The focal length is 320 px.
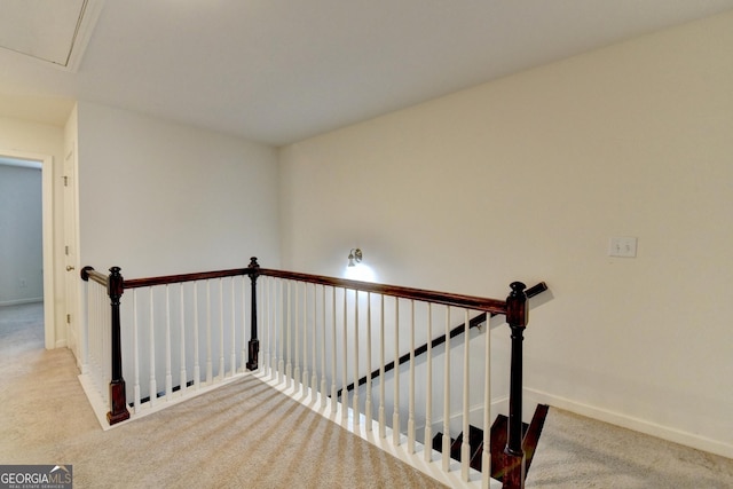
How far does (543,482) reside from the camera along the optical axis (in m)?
1.49

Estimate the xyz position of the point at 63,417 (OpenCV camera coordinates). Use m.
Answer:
(-1.88, 1.08, 2.02)

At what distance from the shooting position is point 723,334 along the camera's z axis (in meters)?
1.63

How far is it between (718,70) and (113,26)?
308 centimetres

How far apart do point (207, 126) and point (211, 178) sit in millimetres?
505

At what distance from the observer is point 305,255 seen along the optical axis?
3766mm

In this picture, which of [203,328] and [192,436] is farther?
[203,328]

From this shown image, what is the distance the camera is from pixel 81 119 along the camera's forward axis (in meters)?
2.57

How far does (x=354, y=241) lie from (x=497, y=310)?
6.71ft

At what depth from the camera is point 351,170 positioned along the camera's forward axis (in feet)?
10.7

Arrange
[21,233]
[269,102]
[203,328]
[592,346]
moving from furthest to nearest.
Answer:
[21,233] → [203,328] → [269,102] → [592,346]

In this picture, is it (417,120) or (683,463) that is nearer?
(683,463)

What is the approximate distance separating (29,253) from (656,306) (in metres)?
7.84

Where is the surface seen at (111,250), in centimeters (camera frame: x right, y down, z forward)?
(-215, 5, 274)

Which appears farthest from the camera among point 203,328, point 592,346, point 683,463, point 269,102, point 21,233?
point 21,233

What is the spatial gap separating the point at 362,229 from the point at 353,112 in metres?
1.07

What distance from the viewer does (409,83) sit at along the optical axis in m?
2.33

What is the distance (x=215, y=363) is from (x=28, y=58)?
2824mm

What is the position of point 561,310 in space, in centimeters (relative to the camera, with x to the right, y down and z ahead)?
(125, 42, 208)

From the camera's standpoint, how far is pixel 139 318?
2869 millimetres

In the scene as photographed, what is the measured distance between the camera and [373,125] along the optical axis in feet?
10.0

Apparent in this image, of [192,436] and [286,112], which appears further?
[286,112]

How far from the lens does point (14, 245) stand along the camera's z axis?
5.10 m
